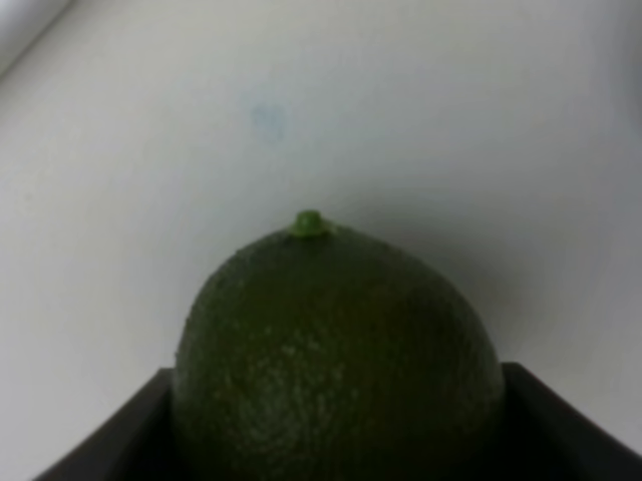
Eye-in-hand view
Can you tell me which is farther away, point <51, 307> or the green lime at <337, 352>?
point <51, 307>
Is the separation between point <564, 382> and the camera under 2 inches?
no
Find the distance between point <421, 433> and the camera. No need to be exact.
roughly 3 inches
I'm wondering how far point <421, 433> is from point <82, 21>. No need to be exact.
roughly 4 inches
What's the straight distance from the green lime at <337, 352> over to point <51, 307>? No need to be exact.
roughly 4 inches
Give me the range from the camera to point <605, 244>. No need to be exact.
roughly 6 inches
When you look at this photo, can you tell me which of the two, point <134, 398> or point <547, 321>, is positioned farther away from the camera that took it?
point <547, 321>
